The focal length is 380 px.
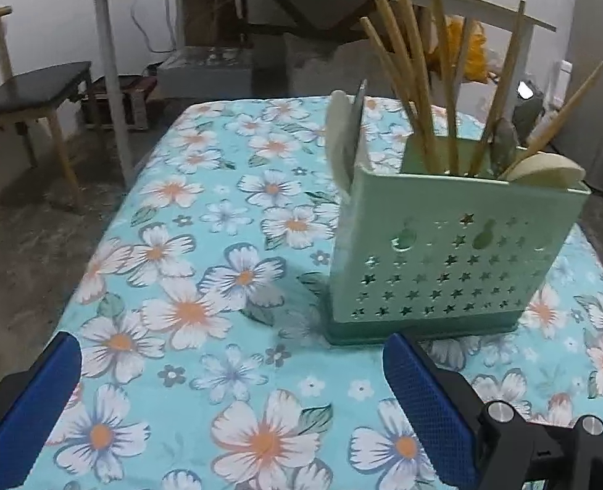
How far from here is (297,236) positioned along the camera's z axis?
1.186ft

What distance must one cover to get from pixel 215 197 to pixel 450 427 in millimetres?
351

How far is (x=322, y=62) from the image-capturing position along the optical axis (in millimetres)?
1218

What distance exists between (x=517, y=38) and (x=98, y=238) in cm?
112.5

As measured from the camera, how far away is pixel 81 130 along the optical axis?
1.523 metres

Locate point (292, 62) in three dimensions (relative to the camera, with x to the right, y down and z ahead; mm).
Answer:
(-13, -626, 1200)

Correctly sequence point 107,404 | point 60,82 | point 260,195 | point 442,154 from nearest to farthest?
point 107,404 → point 442,154 → point 260,195 → point 60,82

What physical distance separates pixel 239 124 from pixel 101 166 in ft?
3.445

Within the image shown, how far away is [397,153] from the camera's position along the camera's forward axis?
498mm

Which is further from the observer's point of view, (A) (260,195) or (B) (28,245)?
(B) (28,245)

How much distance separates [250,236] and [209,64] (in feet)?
3.023

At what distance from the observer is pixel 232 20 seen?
63.10 inches

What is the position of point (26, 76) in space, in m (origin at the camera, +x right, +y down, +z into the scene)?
(-0.942, -0.600, 0.976)

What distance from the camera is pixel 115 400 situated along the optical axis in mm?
217

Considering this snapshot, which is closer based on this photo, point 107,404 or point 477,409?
point 477,409

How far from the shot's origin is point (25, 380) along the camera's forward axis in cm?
6.9

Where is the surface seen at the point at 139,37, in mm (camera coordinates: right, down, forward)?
(-868, -1174, 1752)

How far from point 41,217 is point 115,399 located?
113.6cm

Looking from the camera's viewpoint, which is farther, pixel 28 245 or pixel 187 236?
pixel 28 245

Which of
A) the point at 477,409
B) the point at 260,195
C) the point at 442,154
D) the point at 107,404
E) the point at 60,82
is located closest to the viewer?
the point at 477,409

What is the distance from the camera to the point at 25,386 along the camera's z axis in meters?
0.067

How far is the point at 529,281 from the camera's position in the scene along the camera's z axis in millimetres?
268

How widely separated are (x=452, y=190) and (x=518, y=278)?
118 mm
